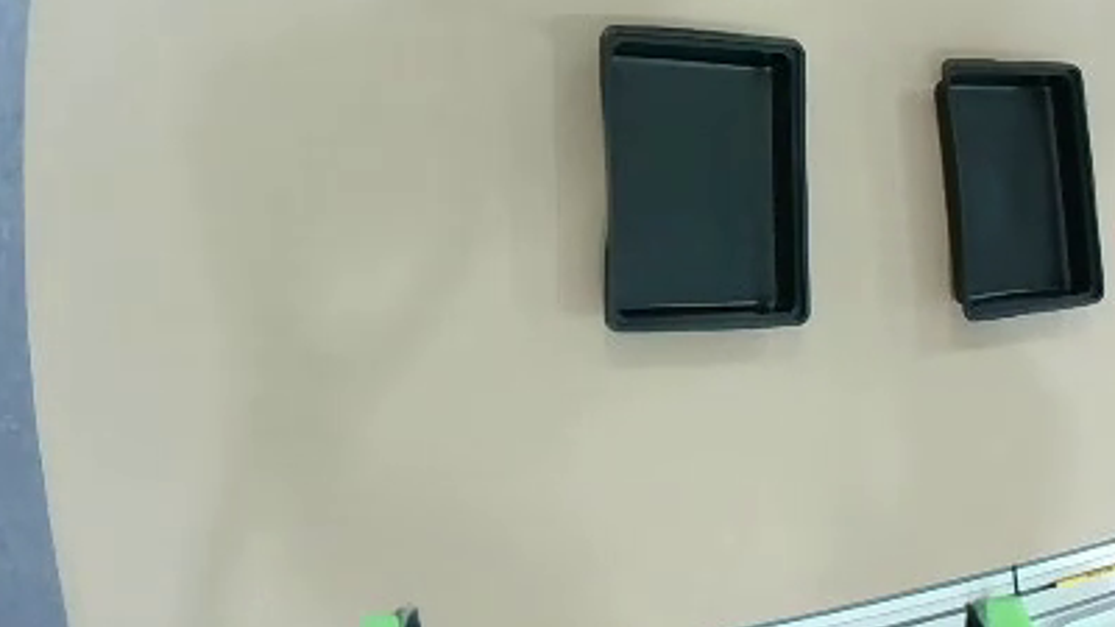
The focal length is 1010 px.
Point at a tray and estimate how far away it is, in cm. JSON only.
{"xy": [703, 110], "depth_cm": 65.6}
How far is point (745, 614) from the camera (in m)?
0.679
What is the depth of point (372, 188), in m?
0.581
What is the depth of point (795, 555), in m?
0.692
